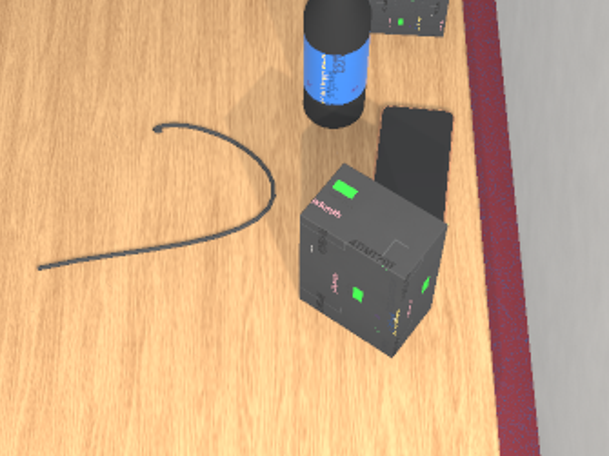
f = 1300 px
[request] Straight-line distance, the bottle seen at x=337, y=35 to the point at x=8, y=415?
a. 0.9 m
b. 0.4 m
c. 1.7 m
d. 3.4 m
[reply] b. 0.4 m
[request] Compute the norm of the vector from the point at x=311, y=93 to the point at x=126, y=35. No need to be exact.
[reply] 0.2 m
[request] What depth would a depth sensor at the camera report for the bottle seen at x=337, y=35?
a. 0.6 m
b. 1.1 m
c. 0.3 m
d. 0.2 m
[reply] b. 1.1 m
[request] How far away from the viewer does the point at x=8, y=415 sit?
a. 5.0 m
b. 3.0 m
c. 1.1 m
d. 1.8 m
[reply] c. 1.1 m
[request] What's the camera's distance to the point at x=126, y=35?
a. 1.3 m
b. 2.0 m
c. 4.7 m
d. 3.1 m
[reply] a. 1.3 m
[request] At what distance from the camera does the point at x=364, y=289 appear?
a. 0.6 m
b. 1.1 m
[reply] b. 1.1 m
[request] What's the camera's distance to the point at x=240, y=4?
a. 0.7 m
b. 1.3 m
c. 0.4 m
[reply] b. 1.3 m
